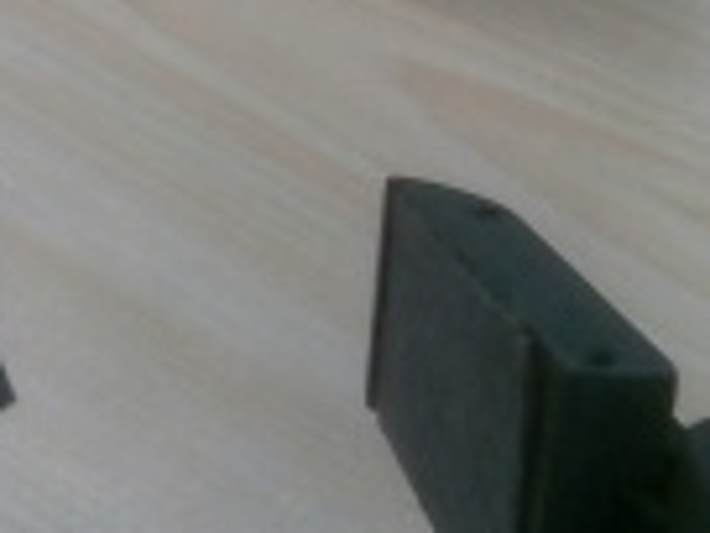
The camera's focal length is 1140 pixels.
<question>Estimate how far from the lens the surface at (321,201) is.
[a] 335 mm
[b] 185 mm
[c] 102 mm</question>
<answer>b</answer>
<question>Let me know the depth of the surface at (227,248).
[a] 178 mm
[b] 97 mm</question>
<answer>a</answer>
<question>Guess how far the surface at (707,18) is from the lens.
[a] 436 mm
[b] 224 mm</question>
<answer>b</answer>
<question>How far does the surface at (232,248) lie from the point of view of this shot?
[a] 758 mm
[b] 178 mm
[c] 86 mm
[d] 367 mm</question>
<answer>b</answer>
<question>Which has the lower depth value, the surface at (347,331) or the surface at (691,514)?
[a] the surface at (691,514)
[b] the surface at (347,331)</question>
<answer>a</answer>
